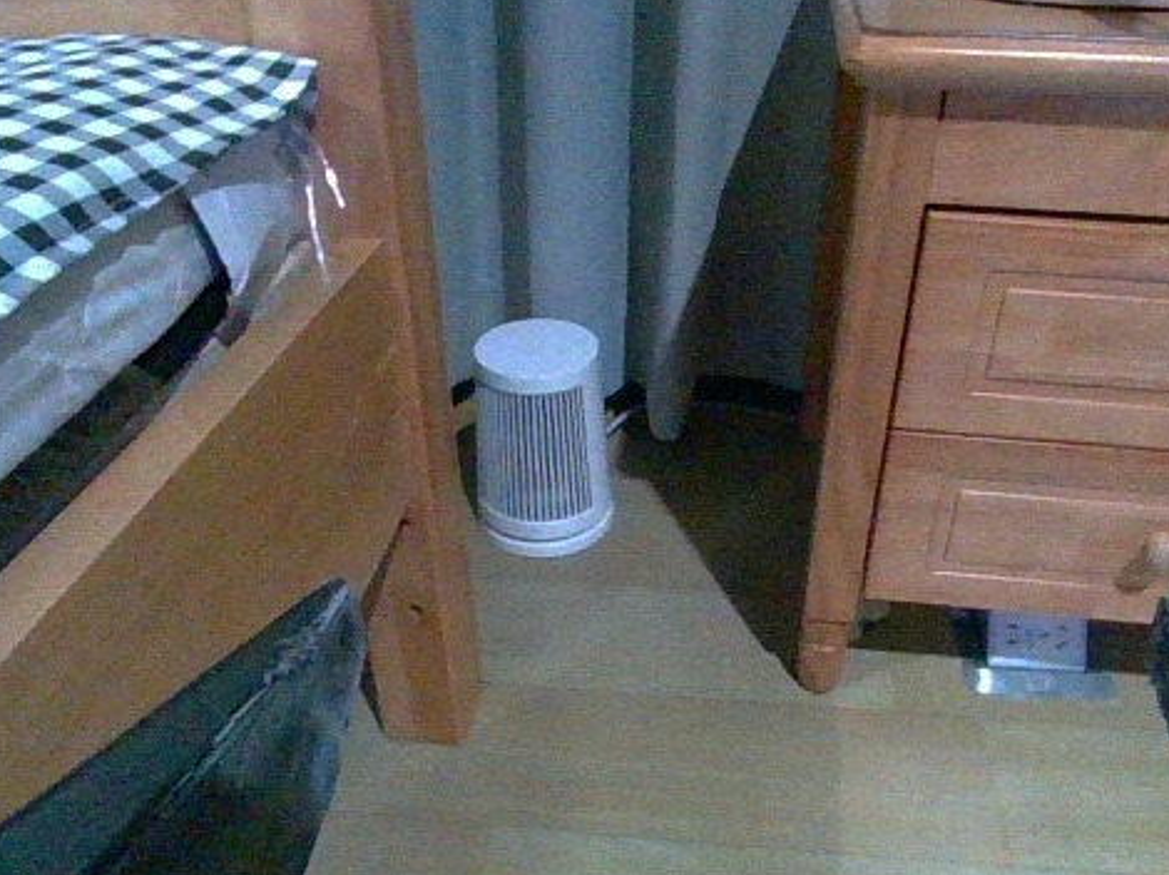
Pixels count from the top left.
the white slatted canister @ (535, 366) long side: 219 mm
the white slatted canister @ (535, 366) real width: 111 mm
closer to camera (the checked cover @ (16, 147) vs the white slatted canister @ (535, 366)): the checked cover
